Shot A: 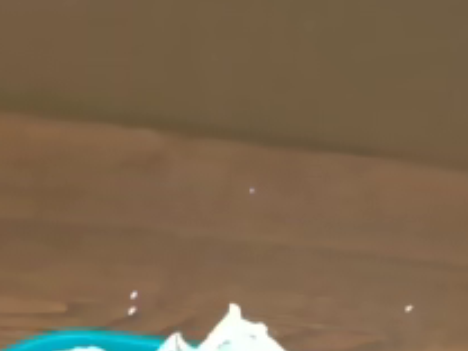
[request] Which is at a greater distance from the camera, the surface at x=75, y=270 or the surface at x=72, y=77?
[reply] The surface at x=72, y=77.
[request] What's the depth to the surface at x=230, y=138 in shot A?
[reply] 62.1 centimeters.
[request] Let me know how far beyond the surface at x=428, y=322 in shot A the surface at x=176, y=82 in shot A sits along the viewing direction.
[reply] 18.9 centimeters.
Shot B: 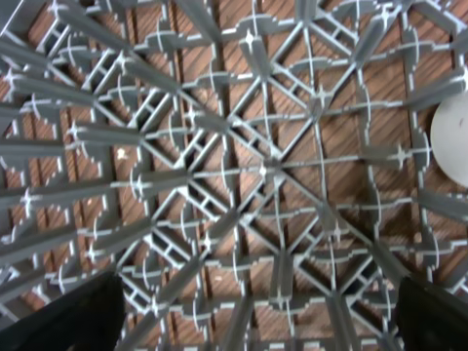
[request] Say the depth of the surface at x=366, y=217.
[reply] 24.3 centimeters.
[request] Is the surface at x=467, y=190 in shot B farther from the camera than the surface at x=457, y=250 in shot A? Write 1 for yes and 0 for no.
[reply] 0
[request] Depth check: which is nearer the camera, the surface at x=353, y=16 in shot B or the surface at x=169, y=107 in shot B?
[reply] The surface at x=353, y=16 in shot B.
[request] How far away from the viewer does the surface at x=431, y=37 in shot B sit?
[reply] 23.6 centimeters.
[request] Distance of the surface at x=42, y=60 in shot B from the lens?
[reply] 27.7 centimeters.
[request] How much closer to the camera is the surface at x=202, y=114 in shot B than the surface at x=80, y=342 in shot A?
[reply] 11.2 centimeters.
